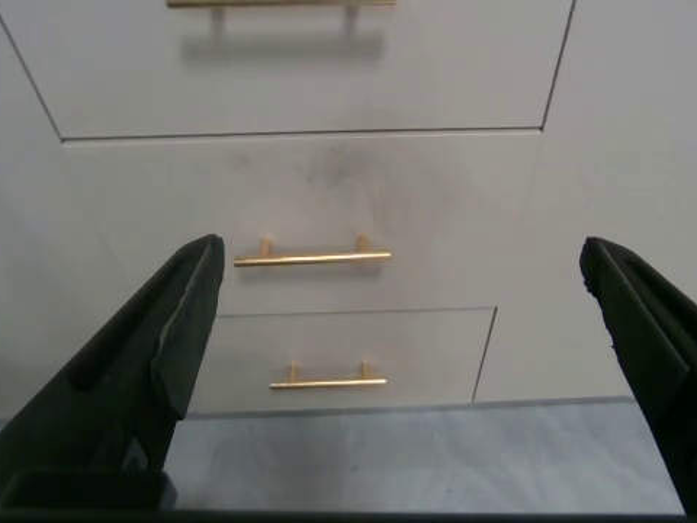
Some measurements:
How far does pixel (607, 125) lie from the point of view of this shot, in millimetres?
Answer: 363mm.
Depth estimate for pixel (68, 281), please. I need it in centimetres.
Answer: 49.1cm.
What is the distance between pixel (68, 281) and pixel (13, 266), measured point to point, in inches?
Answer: 2.0in.
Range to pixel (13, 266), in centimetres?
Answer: 47.6cm.
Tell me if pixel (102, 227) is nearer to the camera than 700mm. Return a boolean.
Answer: True
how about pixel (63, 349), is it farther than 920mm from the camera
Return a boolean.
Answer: False
